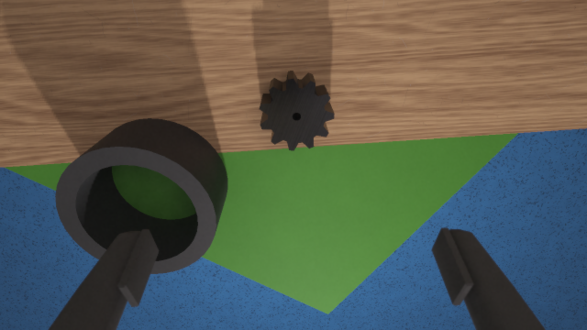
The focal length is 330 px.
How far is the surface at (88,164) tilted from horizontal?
0°.
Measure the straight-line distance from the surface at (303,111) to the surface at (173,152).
83mm.
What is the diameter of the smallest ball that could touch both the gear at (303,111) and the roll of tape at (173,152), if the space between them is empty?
45mm.
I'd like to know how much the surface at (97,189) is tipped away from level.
90°.
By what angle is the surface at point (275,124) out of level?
0°.
